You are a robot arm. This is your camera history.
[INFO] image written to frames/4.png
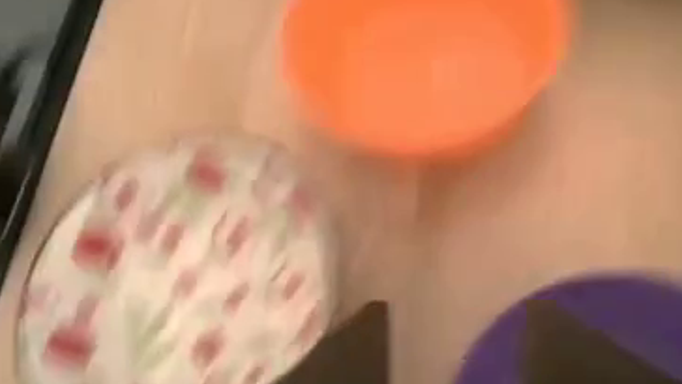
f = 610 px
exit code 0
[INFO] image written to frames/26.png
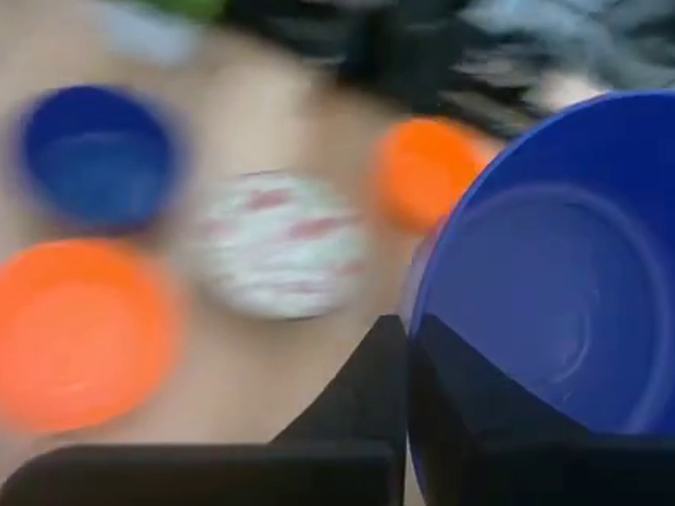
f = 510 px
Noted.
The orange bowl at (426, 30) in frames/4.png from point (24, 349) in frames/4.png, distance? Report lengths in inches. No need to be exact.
Around 8in.

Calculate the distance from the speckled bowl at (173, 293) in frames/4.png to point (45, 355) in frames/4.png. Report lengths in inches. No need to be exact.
Around 2in.

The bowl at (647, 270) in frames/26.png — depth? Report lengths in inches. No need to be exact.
Around 6in.

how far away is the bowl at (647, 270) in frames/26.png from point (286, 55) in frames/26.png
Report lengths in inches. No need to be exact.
Around 18in.

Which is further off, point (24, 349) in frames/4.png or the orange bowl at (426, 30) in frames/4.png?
The orange bowl at (426, 30) in frames/4.png.

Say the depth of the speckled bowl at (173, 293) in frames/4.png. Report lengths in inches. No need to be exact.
Around 10in.

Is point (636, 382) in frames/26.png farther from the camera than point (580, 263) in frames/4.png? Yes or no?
No.

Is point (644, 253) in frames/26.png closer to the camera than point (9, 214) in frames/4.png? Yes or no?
Yes.

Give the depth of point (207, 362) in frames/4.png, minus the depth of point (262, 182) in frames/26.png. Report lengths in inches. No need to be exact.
-6in.

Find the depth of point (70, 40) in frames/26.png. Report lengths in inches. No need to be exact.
Around 18in.

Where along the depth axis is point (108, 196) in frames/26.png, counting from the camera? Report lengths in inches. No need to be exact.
Around 16in.

